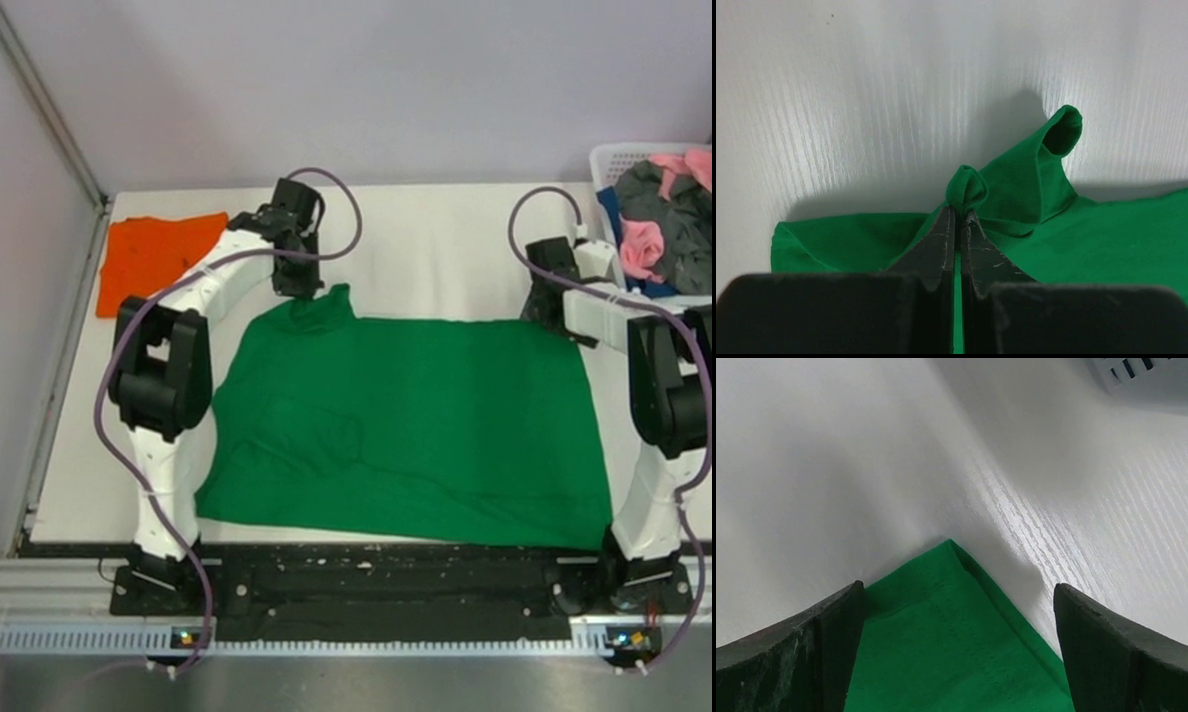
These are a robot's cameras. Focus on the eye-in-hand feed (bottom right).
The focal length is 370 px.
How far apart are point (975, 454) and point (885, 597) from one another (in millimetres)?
71

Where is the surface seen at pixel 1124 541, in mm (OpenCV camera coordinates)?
(78, 3, 160)

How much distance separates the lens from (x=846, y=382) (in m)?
0.146

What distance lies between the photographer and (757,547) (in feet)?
0.491

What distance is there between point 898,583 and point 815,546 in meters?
0.037

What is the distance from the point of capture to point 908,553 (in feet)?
0.506

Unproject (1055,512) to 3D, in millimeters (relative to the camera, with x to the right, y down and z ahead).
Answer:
(45, -10, 157)

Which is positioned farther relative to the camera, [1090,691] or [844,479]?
[844,479]

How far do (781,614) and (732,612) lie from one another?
0.063ft

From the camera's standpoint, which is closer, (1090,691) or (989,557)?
(1090,691)

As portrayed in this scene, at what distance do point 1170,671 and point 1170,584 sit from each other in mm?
117

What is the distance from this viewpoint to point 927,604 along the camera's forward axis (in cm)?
15.7

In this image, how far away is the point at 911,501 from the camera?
0.152m

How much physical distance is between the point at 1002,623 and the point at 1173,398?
10.6 centimetres

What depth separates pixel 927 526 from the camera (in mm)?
154

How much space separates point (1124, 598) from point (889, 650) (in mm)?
108

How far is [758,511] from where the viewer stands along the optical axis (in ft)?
0.487

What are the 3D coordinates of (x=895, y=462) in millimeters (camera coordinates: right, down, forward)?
(-23, -30, 150)

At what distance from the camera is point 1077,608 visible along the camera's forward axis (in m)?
0.116

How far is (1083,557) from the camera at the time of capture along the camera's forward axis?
0.160 m
